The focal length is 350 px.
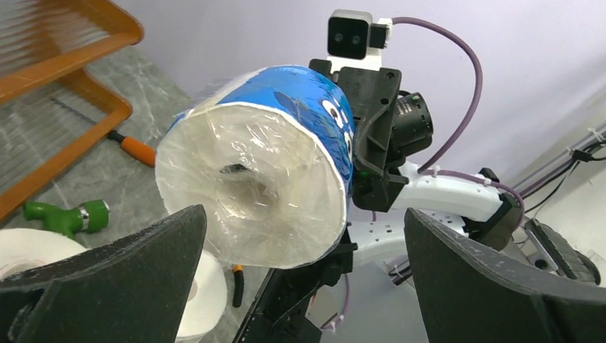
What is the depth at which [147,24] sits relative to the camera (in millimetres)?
814

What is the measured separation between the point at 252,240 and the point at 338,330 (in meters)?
0.51

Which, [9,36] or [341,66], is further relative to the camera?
[9,36]

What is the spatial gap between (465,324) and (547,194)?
2.531 ft

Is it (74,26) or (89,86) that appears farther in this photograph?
(89,86)

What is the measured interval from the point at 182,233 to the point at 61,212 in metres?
0.39

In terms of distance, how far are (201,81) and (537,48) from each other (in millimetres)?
723

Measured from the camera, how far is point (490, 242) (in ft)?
1.79

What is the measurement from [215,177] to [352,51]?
22.6 centimetres

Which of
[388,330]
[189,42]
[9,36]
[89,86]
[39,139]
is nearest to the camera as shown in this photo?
[9,36]

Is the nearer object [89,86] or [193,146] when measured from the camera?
[193,146]

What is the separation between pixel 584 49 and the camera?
0.64 metres

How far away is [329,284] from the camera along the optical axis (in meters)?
0.56

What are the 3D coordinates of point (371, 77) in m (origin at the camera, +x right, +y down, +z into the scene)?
(0.067, -0.091, 0.334)

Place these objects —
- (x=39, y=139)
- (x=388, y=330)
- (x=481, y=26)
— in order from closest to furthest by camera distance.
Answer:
(x=39, y=139), (x=481, y=26), (x=388, y=330)

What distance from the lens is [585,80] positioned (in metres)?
0.66

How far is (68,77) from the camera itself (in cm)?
58.9

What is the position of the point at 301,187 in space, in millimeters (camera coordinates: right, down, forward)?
(0, 8, 185)

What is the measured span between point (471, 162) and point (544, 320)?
0.79 m

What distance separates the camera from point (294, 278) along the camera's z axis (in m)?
0.58

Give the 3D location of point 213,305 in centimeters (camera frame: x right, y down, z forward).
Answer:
(-9.5, 14.2, 36.9)

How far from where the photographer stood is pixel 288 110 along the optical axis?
177 millimetres

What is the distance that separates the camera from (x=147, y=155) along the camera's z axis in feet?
1.93
